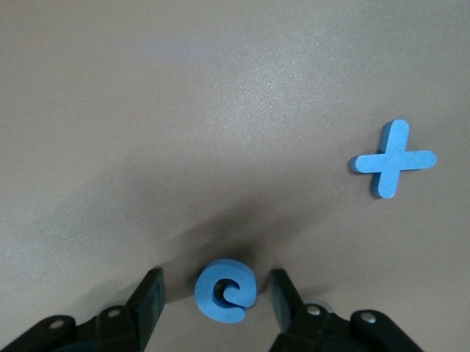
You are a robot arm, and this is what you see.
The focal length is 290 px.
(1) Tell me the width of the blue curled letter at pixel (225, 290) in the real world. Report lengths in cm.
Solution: around 3.1 cm
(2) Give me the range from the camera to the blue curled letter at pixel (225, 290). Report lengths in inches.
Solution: around 5.7 in
